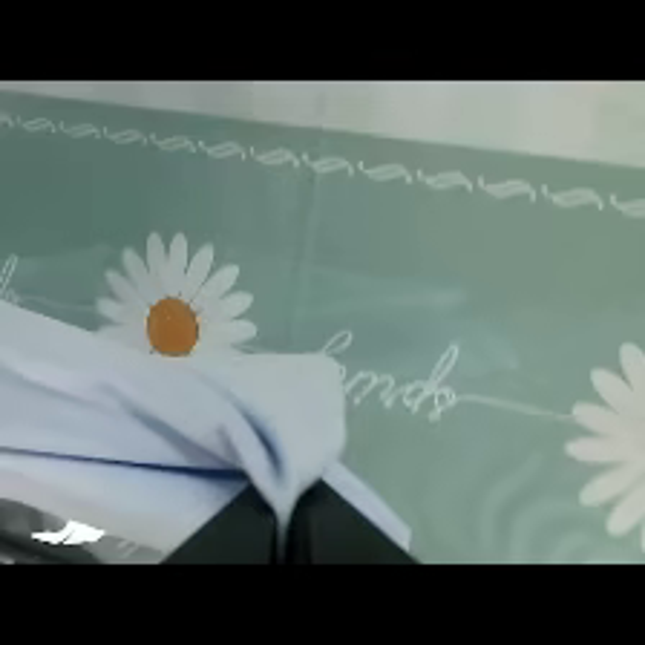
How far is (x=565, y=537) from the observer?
400 mm

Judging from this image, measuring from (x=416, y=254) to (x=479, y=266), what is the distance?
0.04 metres

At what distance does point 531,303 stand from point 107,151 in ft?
0.96

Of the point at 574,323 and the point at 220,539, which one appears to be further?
the point at 574,323

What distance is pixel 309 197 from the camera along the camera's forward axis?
16.39 inches

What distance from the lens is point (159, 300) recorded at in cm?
45.8

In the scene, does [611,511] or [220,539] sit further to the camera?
[611,511]

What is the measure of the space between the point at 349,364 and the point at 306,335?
0.03 m

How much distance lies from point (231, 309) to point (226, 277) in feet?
0.07

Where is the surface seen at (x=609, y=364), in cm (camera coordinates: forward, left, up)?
(37.8, -18.8, -0.3)

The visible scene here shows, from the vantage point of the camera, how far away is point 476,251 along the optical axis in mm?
391

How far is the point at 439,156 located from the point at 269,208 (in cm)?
10.9

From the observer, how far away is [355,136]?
1.329 ft

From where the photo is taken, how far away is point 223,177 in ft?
1.42

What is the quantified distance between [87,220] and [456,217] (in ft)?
0.82

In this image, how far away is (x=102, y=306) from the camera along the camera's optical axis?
0.47m

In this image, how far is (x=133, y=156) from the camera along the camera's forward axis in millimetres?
447

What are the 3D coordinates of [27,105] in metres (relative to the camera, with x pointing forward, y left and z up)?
(0.463, 0.177, 0.177)

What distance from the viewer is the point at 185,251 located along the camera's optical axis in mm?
447

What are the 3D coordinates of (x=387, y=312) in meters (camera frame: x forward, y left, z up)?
(0.410, -0.067, 0.029)
